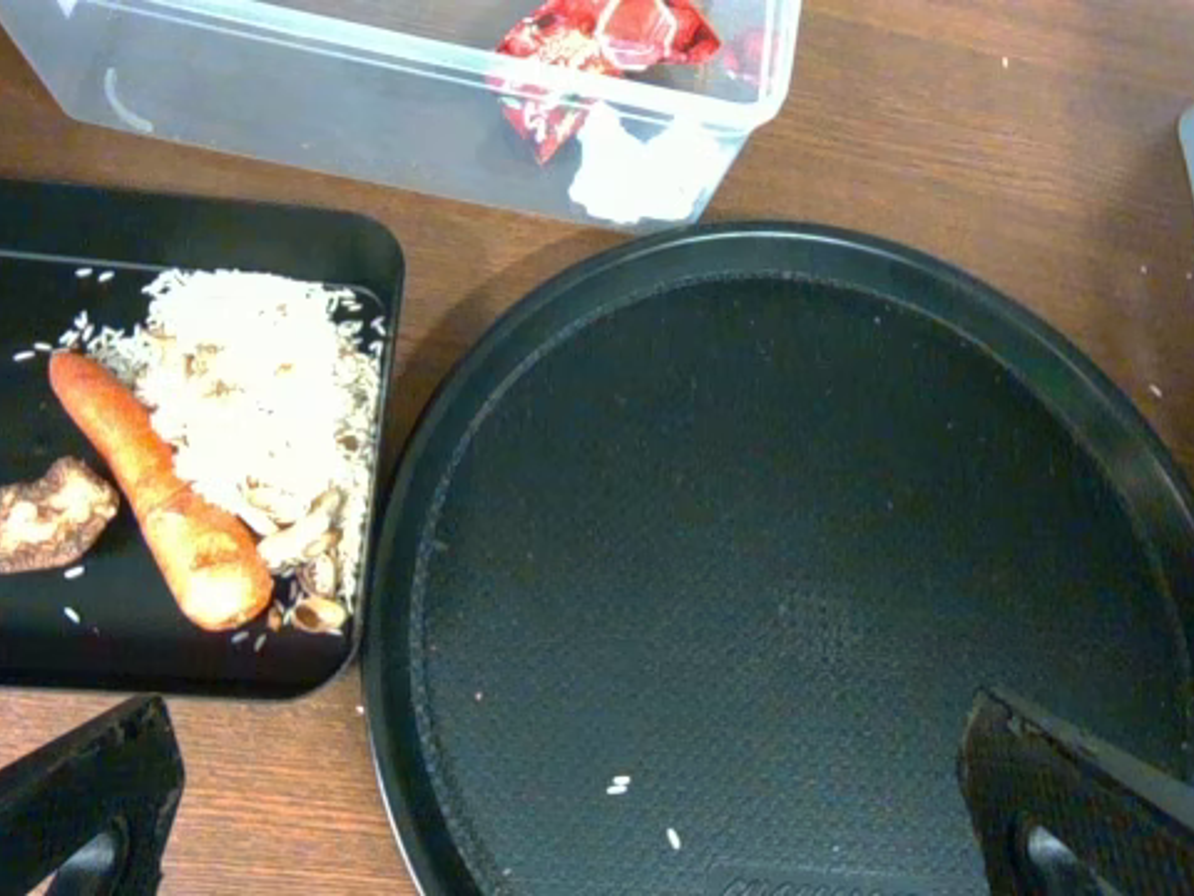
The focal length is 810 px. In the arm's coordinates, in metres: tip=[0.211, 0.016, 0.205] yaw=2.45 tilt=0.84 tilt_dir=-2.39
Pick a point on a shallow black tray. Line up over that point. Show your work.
Shallow black tray: pixel (792, 506)
Where the gripper would land: (489, 756)
Offset right in the picture ~ 0.123 m
Offset up in the picture ~ 0.101 m
Picture right, in the arm's axes = (cos(yaw), sin(yaw)) = (cos(2.45), sin(2.45)) = (-0.770, 0.638)
Picture up, in the arm's axes = (-sin(yaw), cos(yaw)) = (-0.638, -0.770)
Move = offset right * picture right + offset up * picture up = 0.123 * (-0.770, 0.638) + 0.101 * (-0.638, -0.770) = (-0.159, 0.001) m
Target = tip + move = (0.211, 0.016) + (-0.159, 0.001) = (0.052, 0.017) m
Distance to move = sqrt((-0.159)**2 + 0.001**2) = 0.159 m
Lined up to begin with (within 0.02 m)? 0.159 >= 0.02, so no
